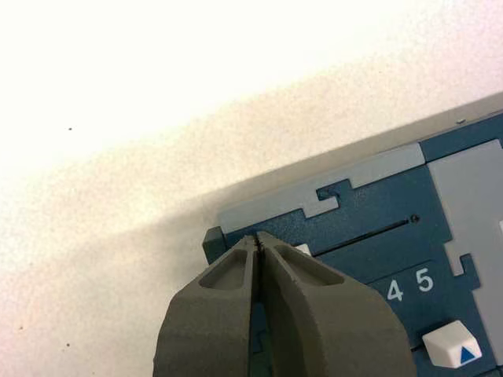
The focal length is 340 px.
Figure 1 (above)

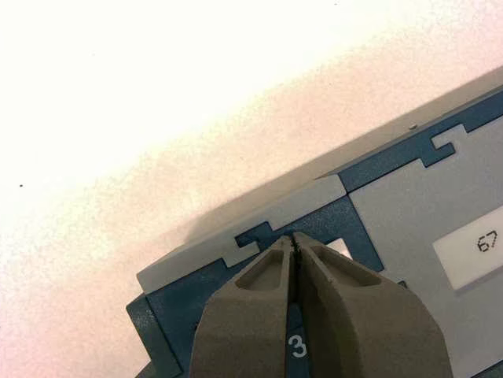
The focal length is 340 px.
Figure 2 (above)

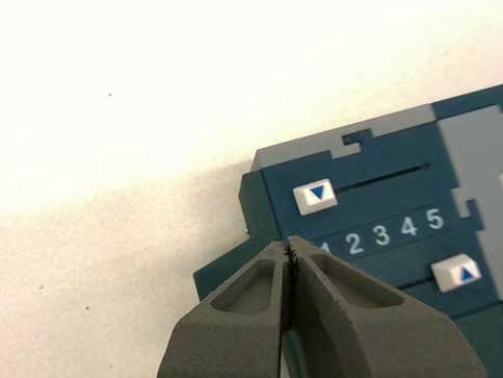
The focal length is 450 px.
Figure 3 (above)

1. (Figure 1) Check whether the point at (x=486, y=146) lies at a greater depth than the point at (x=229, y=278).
yes
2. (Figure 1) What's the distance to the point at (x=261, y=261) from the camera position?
The estimated depth of the point at (x=261, y=261) from the camera is 12.9 cm.
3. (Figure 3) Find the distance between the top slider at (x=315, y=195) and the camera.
The distance between the camera and the top slider at (x=315, y=195) comes out to 22.6 cm.
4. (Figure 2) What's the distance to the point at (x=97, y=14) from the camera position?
The point at (x=97, y=14) sits 23.0 cm from the camera.
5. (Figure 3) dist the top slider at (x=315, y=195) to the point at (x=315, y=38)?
Taking depth into account, the top slider at (x=315, y=195) and the point at (x=315, y=38) are 16.2 cm apart.
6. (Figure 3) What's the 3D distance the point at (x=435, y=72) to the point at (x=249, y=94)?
The straight-line distance between the point at (x=435, y=72) and the point at (x=249, y=94) is 14.1 cm.
